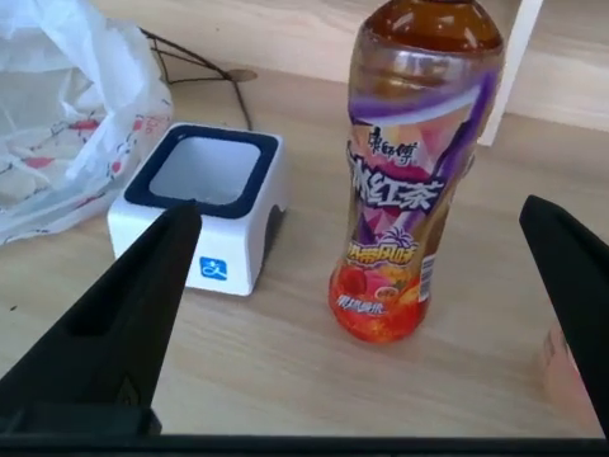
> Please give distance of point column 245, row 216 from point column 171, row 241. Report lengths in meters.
They're about 0.162 meters apart.
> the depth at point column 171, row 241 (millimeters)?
Somewhere near 99 millimeters.
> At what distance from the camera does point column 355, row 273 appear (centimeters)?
Around 23.1 centimeters.
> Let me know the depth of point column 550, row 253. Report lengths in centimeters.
Roughly 10.4 centimeters.
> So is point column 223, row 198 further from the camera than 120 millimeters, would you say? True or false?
True.
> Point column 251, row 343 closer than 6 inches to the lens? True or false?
False.
